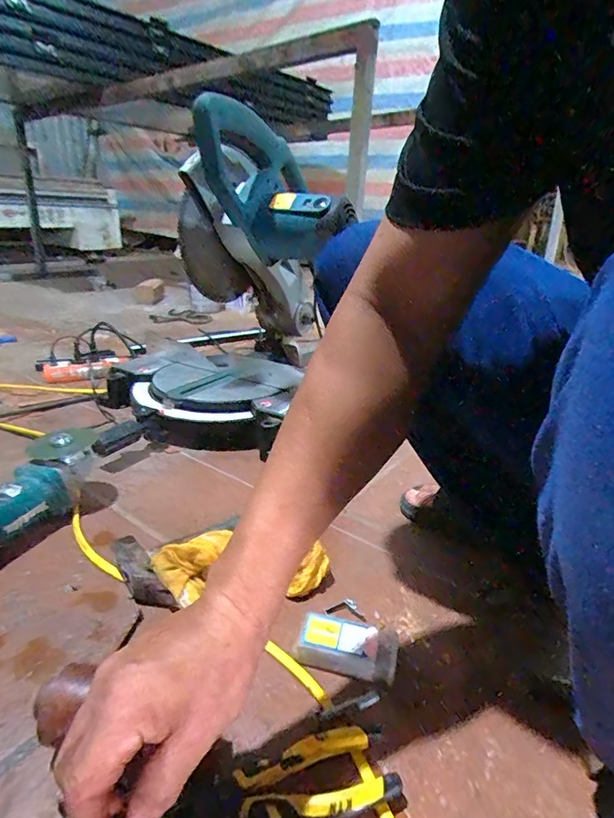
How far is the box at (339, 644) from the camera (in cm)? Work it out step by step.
Endpoints: (298, 636), (397, 661)
Actual size ≈ 9.7 cm
Apparent size = sqrt((397 - 298)^2 + (661 - 636)^2) = 102 px
Focal length ≈ 470 px
Depth = focal length * actual size / apparent size = 470 * 9.7 / 102 = 44.7 cm
